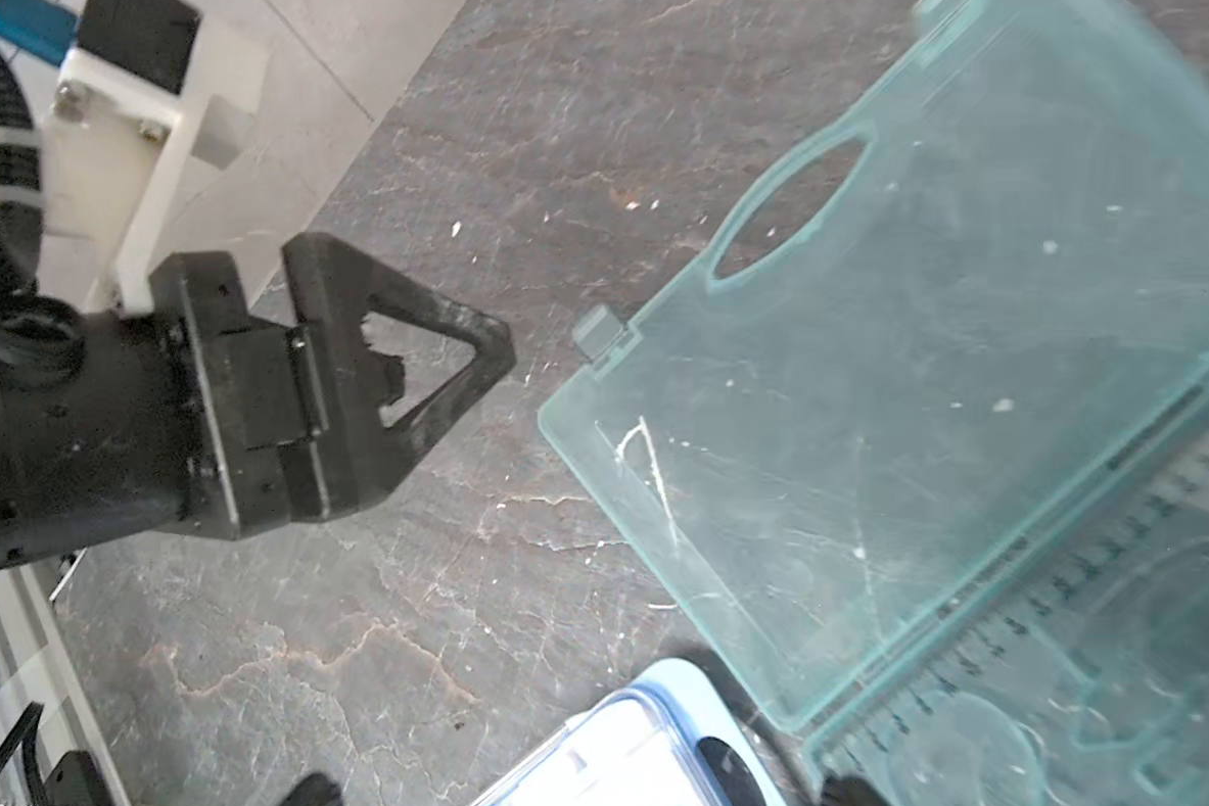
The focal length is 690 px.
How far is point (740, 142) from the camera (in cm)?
38.0
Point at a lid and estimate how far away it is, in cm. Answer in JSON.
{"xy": [842, 418], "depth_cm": 30.0}
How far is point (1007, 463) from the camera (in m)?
0.266
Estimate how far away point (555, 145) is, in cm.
44.5
